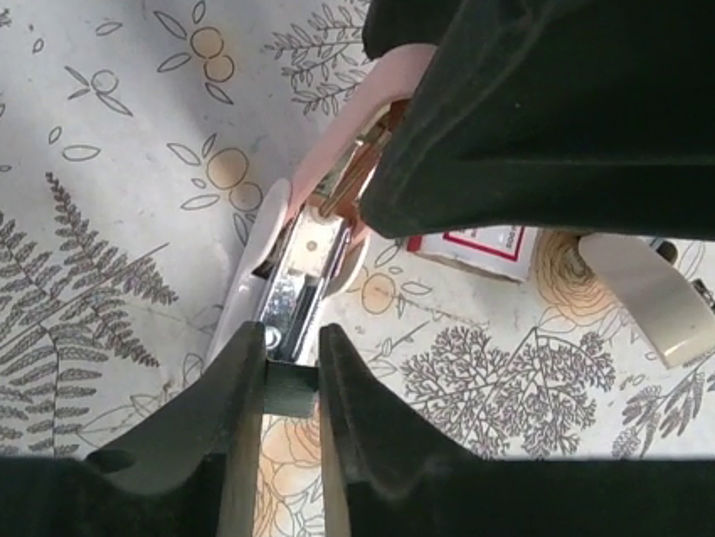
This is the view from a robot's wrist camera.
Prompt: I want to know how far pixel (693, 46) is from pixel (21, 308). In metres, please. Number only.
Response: 0.163

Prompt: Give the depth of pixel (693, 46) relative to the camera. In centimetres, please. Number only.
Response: 8.5

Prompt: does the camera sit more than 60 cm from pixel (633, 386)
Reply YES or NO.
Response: NO.

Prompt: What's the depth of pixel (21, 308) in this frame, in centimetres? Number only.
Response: 17.0

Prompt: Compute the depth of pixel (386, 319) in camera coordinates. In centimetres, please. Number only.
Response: 20.9

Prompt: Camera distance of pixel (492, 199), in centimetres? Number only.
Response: 12.5

